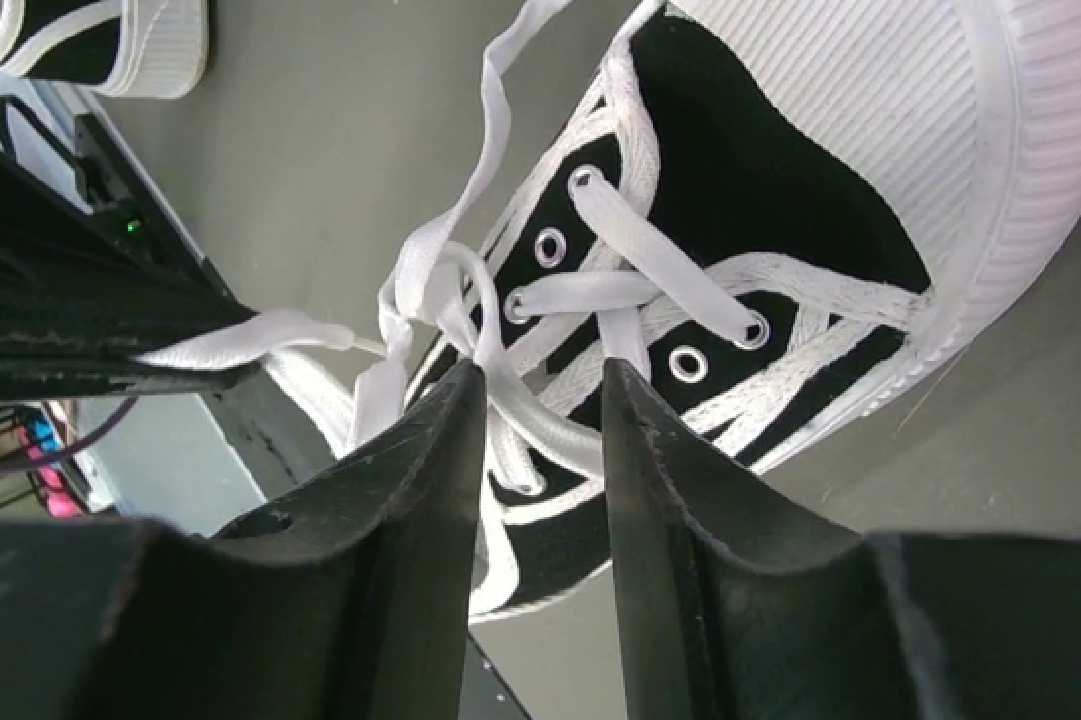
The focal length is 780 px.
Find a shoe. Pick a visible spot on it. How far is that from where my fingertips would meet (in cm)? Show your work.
Where the fingertips would meet: pixel (542, 376), depth: about 14.9 cm
Shoe: pixel (831, 146), depth: about 13.9 cm
Forward = object depth - fingertip depth = 13.9 - 14.9 = -1.0 cm
Right of the fingertips: about 5.2 cm
Down from the fingertips: about -4.2 cm
Distance = sqrt(forward^2 + right^2 + down^2) = sqrt((-1.0)^2 + 5.2^2 + (-4.2)^2) = 6.8 cm
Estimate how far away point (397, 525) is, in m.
0.073
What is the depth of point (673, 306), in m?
0.158
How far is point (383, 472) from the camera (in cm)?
9.0
